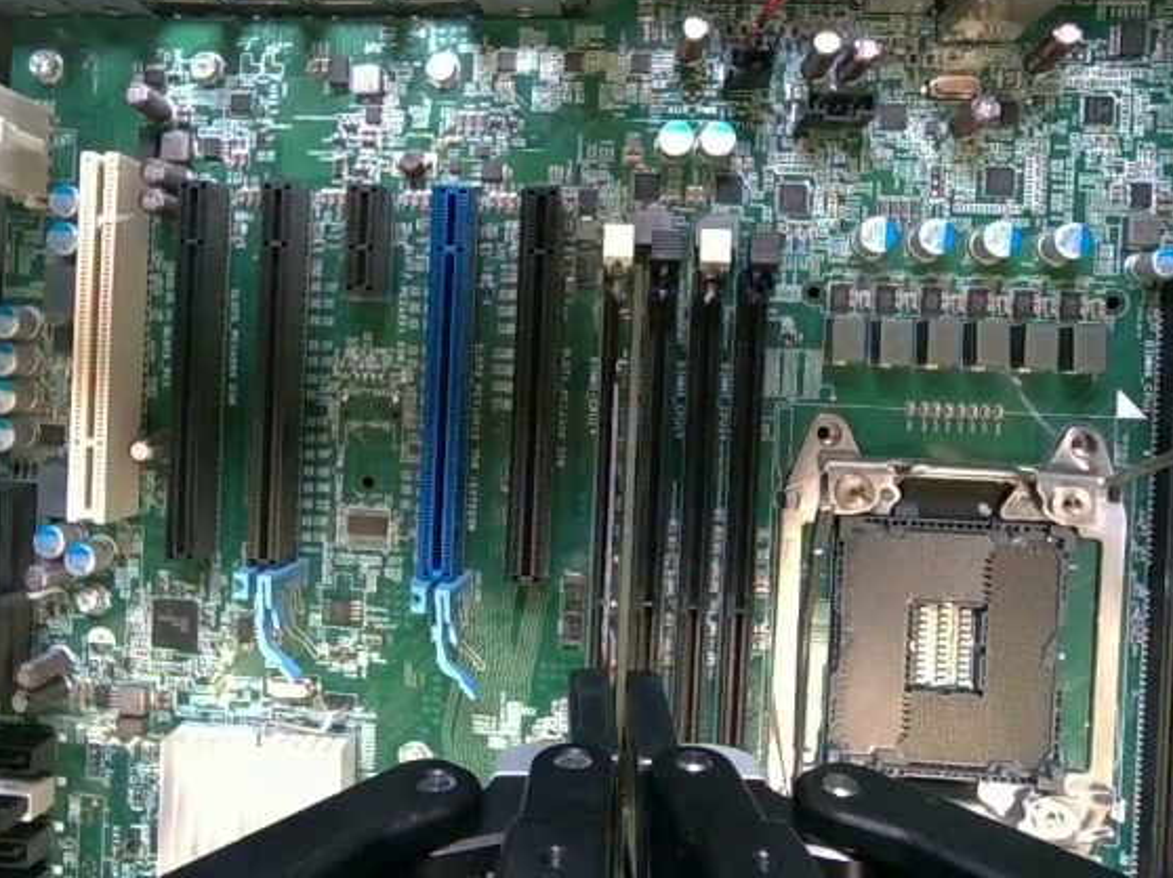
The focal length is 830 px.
the ram camera depth: 19.3 centimeters
the bare CPU socket width estimate: 4.9 centimeters
range the ram located at (x=612, y=500) to the bare CPU socket located at (x=949, y=647): 8.3 centimeters
